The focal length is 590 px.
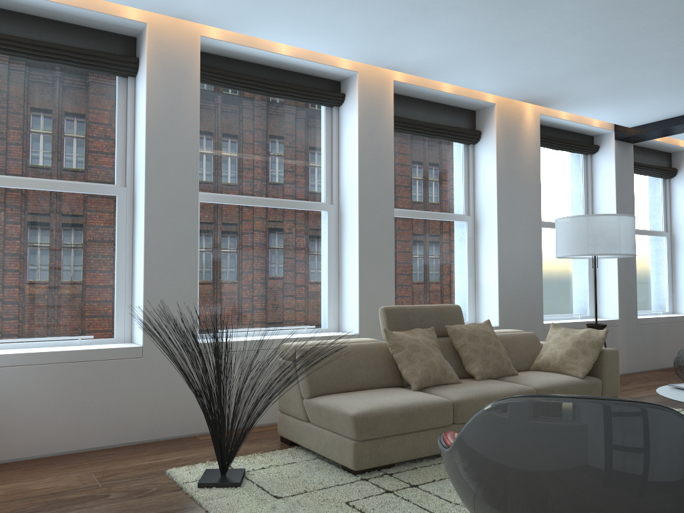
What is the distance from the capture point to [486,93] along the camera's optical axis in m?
6.15

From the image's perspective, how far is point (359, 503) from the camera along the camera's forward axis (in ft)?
9.67

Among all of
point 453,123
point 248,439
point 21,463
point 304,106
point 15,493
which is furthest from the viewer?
point 453,123

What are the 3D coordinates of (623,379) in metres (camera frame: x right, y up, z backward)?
(3.26, -1.43, -6.86)

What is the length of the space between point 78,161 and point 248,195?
1.35m

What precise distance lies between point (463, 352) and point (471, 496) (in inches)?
114

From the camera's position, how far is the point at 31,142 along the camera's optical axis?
4186mm

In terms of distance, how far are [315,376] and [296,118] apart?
2.52 meters

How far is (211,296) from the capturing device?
4812 mm

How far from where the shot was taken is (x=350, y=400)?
12.0ft

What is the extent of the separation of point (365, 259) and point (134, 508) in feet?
9.46

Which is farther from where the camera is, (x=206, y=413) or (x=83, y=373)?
(x=83, y=373)

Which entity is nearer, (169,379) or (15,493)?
(15,493)

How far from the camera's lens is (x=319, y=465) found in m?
3.58

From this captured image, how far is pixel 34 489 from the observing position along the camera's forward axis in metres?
3.21

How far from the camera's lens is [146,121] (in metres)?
4.26

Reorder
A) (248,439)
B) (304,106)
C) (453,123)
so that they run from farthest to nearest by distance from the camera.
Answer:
(453,123) → (304,106) → (248,439)

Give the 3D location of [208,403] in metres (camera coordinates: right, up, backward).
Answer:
(-0.73, -0.80, -3.24)

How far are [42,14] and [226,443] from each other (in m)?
3.21

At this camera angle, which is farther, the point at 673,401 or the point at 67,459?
the point at 673,401

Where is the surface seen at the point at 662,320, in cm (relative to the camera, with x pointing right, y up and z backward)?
(420, -84, -775)

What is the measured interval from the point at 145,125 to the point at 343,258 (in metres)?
2.07

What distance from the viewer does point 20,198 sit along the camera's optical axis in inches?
161
